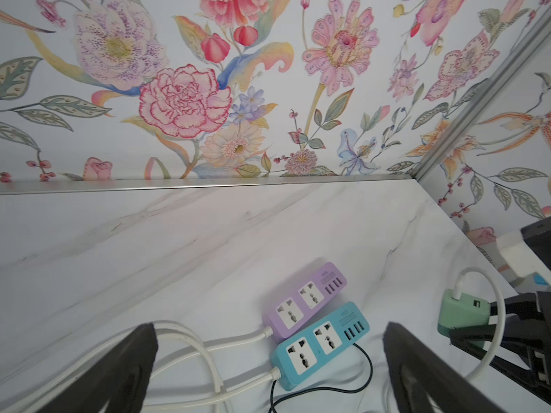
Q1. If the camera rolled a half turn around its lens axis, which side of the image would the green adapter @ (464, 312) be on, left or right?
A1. left

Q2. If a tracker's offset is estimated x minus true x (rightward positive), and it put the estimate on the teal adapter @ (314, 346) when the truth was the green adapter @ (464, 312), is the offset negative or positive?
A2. negative

